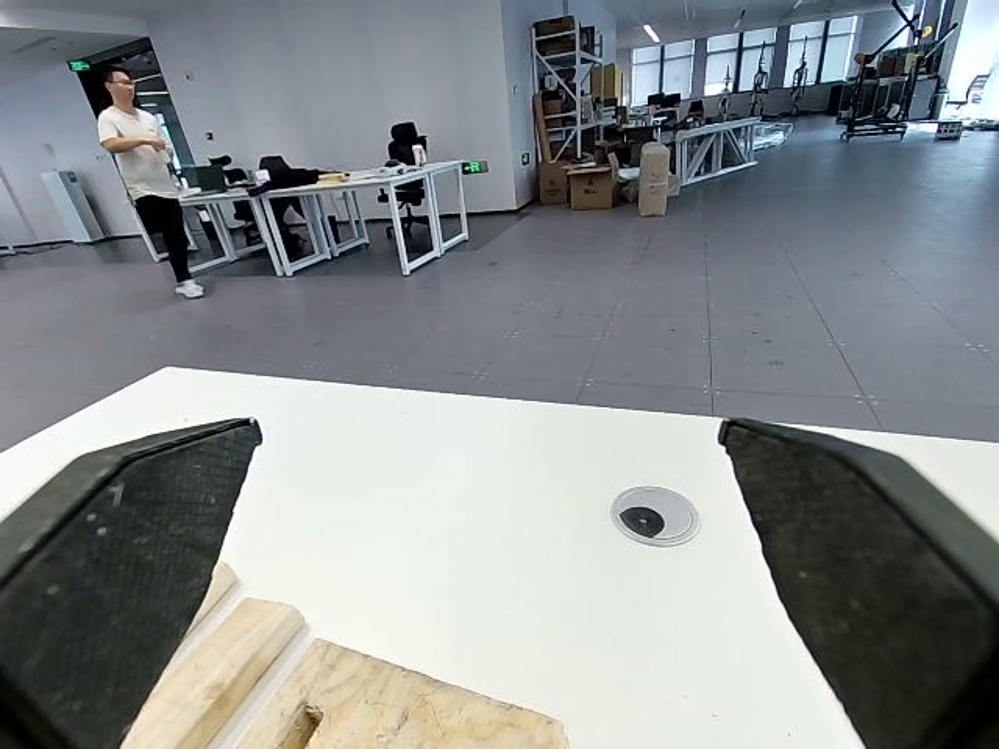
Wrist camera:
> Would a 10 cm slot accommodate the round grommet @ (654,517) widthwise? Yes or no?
Yes.
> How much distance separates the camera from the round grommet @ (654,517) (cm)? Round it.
33 cm.
